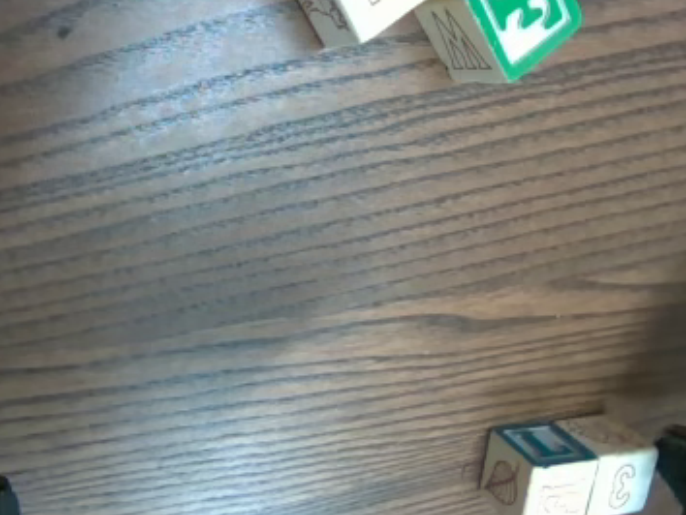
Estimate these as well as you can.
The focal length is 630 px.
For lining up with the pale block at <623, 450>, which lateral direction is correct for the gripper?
right

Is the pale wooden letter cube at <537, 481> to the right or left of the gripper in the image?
right

